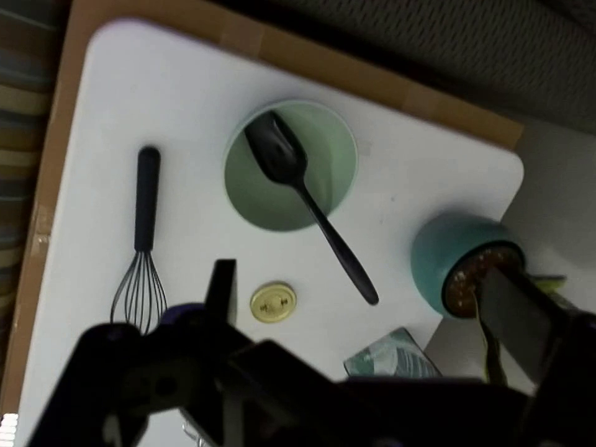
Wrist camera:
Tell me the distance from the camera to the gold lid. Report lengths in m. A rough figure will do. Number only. 0.64
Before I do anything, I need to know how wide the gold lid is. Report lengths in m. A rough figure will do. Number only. 0.07
